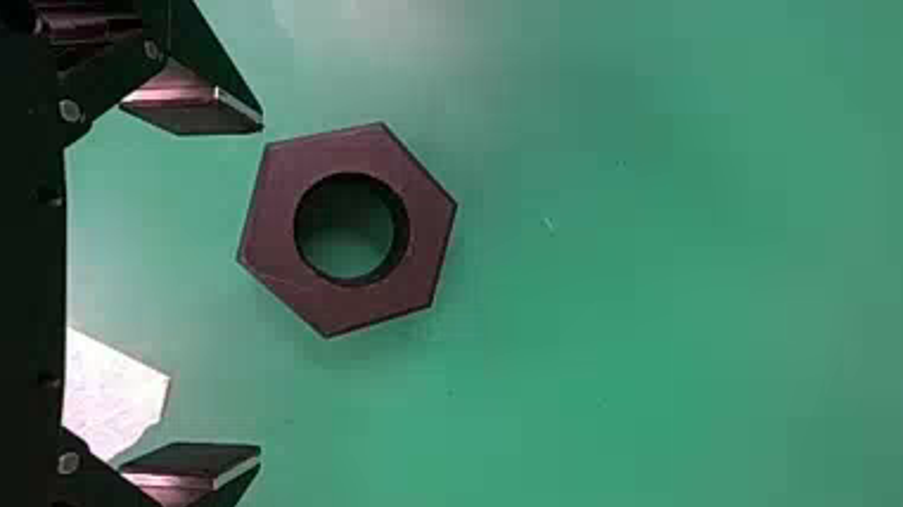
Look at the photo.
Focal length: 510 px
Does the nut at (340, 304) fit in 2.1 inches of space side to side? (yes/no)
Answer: No
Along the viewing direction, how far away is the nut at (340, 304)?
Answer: It's about 0.233 meters away.
